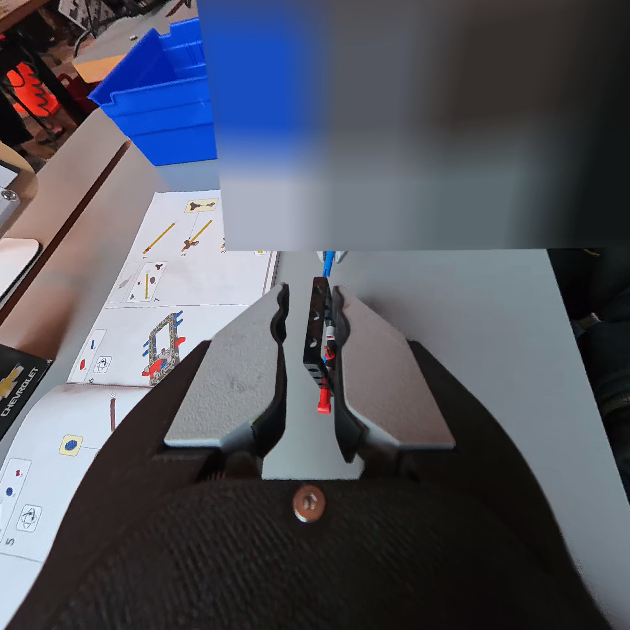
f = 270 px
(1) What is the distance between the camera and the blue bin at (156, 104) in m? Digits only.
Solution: 0.335
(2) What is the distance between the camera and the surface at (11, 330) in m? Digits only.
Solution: 0.311
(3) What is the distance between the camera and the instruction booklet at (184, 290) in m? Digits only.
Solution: 0.288
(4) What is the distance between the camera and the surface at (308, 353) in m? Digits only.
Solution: 0.142
